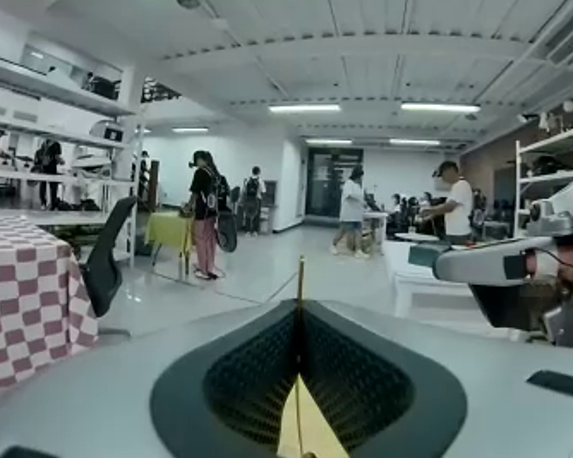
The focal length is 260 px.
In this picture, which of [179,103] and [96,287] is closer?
[96,287]

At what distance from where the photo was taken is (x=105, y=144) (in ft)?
8.331

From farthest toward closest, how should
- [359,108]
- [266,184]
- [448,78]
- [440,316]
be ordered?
1. [266,184]
2. [359,108]
3. [448,78]
4. [440,316]

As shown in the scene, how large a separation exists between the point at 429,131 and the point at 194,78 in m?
4.569

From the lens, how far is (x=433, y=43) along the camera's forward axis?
7.156ft

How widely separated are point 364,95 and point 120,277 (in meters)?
4.589

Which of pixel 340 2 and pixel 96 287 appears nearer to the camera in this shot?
pixel 96 287

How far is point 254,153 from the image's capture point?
508.5 cm

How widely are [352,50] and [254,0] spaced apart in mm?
1247

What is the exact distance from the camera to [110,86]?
229.5 cm

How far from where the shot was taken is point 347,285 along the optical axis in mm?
3183

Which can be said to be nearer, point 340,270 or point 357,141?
point 340,270

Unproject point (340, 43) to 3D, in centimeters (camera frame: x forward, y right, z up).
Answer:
(249.9, 63.6, 215.0)

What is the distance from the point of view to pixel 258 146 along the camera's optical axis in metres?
5.040

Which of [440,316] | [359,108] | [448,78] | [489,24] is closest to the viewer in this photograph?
[440,316]

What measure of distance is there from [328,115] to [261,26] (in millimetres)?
2606

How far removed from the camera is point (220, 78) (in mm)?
3860

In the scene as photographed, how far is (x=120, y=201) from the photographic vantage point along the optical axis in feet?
3.792

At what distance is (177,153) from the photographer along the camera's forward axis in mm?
5480

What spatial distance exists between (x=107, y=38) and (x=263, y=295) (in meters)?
3.676

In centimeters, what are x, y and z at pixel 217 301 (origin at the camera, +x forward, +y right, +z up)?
(254.9, -68.1, -72.3)

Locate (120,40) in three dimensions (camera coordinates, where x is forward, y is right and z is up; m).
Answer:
(2.515, -2.249, 2.385)

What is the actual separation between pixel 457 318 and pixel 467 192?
1.822 metres
